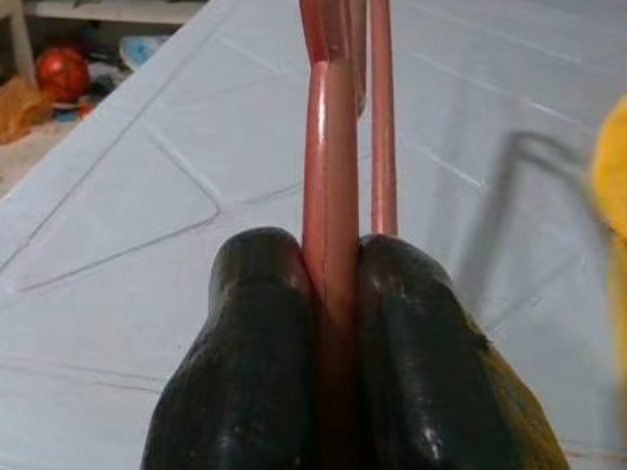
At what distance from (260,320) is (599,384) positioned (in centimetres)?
16.2

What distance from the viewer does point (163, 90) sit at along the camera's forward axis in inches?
14.58

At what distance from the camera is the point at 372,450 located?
0.220 ft

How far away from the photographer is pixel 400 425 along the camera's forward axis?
0.203ft

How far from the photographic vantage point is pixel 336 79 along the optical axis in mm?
100

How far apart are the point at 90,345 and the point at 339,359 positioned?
0.128m

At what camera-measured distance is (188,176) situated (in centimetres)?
28.2

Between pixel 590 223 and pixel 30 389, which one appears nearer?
pixel 30 389

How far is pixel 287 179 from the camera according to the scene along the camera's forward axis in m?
0.288

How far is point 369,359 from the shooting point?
0.072 metres

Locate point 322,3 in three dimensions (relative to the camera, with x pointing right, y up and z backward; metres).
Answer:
(0.001, 0.036, -0.099)

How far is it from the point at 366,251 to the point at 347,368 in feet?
0.054

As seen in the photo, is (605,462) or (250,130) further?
(250,130)

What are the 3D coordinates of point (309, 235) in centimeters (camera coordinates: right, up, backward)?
(-0.1, 0.0, -9.0)

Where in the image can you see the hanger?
[323,82]

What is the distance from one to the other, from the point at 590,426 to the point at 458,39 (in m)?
0.389

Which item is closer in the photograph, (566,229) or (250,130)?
(566,229)

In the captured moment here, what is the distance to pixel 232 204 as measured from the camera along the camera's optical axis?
0.266 meters
